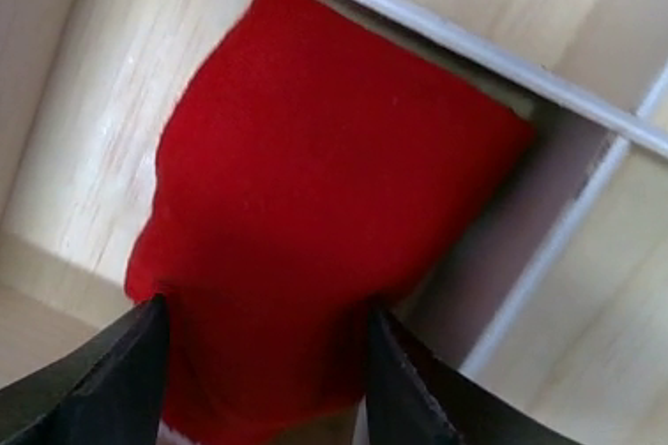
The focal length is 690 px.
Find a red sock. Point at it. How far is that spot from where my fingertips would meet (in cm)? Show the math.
Where the fingertips would meet: at (266, 319), depth ≈ 14.9 cm
Red sock: at (326, 161), depth ≈ 12.8 cm
Forward = object depth - fingertip depth = 12.8 - 14.9 = -2.1 cm
Right of the fingertips ≈ 1.2 cm
Down from the fingertips ≈ -3.2 cm
Total distance = sqrt(forward^2 + right^2 + down^2) = sqrt((-2.1)^2 + 1.2^2 + (-3.2)^2) = 4.0 cm
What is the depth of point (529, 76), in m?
0.112
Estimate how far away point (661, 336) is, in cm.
17.6
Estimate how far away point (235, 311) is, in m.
0.139
